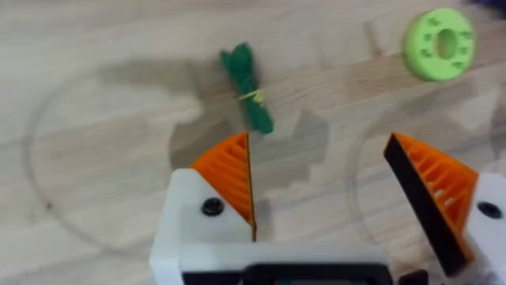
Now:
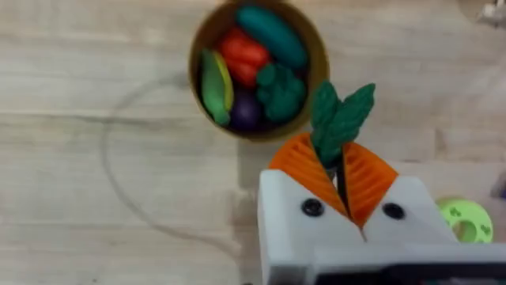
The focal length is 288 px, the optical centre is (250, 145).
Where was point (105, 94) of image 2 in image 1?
out of view
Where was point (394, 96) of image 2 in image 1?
out of view
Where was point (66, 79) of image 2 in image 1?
out of view
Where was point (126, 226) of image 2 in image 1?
[71, 126]
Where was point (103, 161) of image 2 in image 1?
[12, 49]
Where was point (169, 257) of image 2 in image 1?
[138, 150]
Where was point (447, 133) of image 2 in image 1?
out of view
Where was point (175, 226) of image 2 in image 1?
[134, 111]
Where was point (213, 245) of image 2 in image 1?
[187, 123]
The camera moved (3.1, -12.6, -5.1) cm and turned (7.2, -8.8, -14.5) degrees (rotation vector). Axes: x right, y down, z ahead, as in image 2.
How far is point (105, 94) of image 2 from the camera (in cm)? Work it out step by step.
Match in image 1: out of view, so can't triangulate
Depth ≈ 37.5 cm
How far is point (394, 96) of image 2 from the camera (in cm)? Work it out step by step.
Match in image 1: out of view, so can't triangulate
Depth ≈ 40.2 cm
